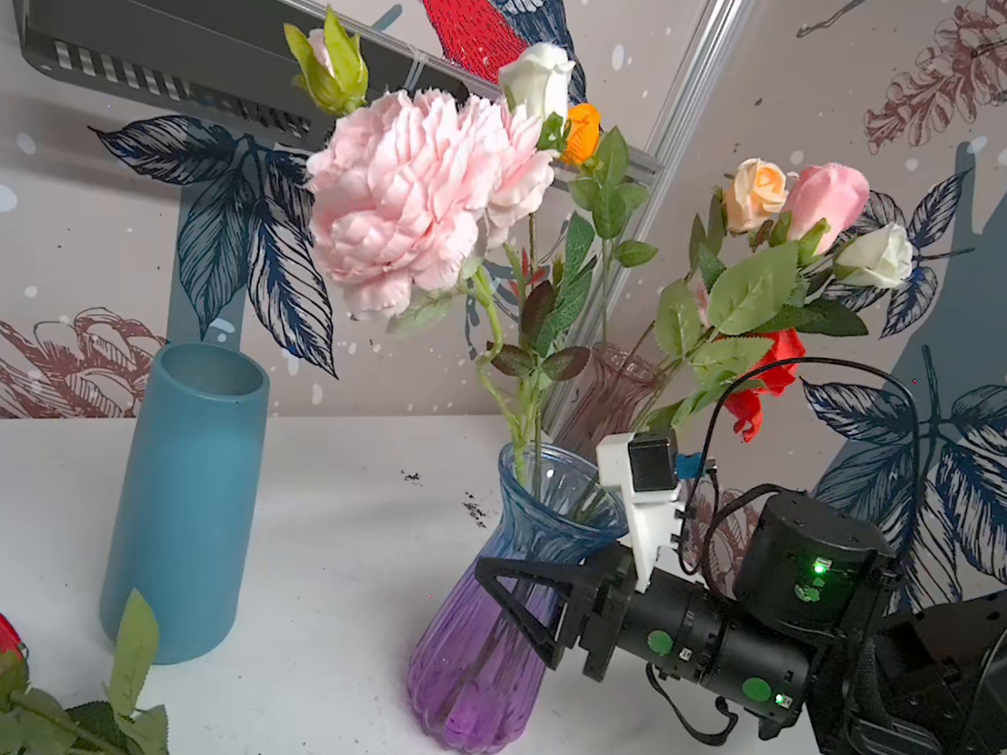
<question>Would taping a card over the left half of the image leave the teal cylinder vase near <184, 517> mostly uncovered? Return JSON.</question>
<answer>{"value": "no"}</answer>
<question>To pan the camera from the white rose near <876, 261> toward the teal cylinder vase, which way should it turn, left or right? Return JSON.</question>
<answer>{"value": "left"}</answer>
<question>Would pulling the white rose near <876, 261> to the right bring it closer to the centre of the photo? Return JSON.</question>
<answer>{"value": "no"}</answer>
